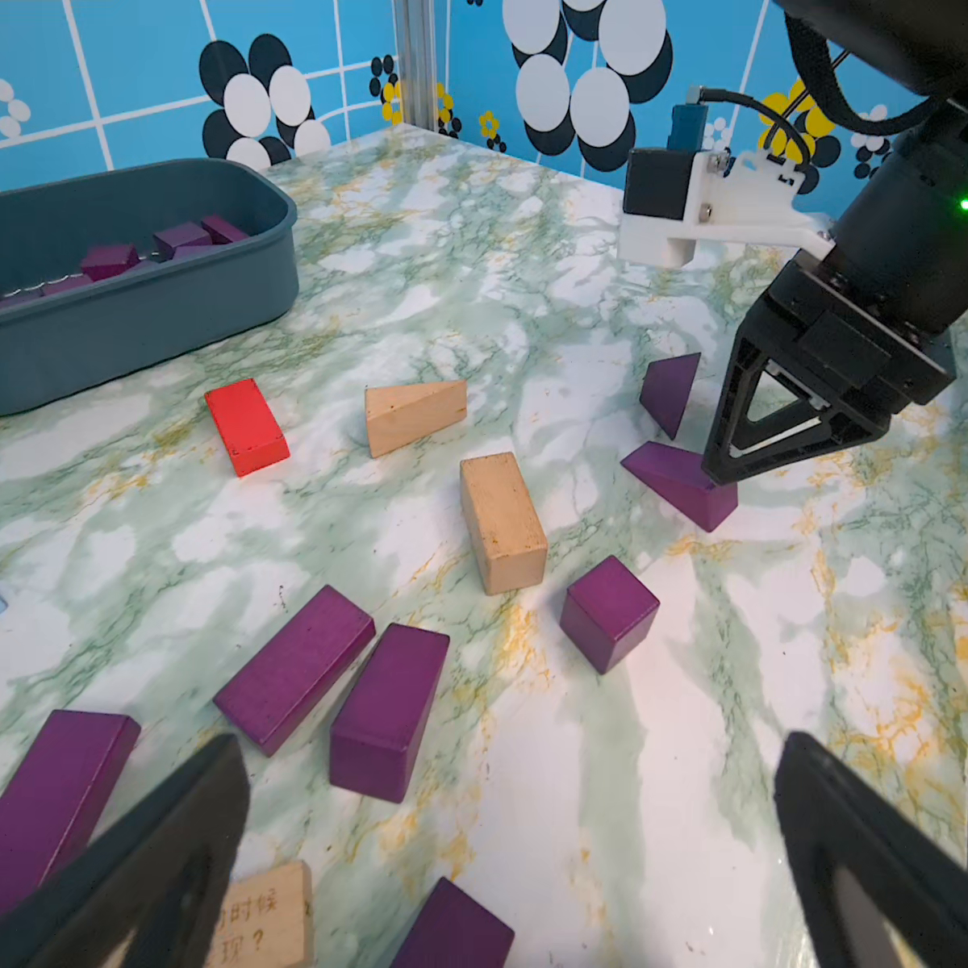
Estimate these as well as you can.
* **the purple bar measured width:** 32 mm
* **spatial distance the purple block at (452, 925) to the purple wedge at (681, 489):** 208 mm
